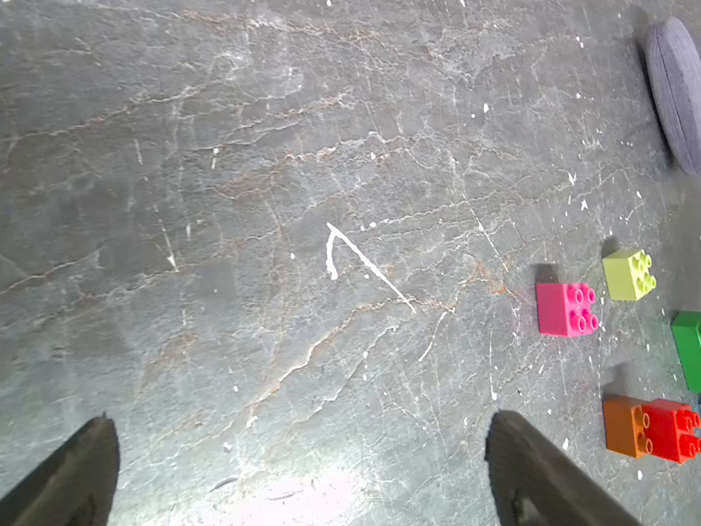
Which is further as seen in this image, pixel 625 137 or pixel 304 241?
pixel 625 137

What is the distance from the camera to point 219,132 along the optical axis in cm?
16.8

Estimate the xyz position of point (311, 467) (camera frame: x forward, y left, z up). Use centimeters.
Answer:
(19.3, 1.8, -8.1)

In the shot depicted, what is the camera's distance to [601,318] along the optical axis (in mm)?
366

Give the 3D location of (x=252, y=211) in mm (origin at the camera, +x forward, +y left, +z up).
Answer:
(177, 43, 21)

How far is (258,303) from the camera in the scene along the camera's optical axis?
7.02 inches

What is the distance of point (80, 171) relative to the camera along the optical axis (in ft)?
0.446

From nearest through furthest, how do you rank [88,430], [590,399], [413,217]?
1. [88,430]
2. [413,217]
3. [590,399]

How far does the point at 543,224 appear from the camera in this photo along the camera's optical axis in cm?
32.2

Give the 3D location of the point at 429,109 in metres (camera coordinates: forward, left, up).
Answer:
(0.251, -0.046, 0.087)

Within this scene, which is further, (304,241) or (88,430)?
(304,241)

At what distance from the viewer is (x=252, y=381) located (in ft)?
0.578

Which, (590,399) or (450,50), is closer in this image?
(450,50)

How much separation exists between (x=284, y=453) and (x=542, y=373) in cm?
19.7

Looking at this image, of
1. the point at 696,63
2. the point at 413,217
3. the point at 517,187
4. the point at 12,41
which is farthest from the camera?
the point at 696,63

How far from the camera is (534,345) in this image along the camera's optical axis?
12.00 inches

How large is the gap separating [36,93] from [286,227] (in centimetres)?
10.6

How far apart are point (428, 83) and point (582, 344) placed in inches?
8.65

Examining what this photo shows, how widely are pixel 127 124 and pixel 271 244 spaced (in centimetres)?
7.4

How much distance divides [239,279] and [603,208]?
33.8cm

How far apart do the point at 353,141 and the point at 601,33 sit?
344 mm

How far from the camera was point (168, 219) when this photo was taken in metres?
0.155

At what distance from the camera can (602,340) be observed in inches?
14.37
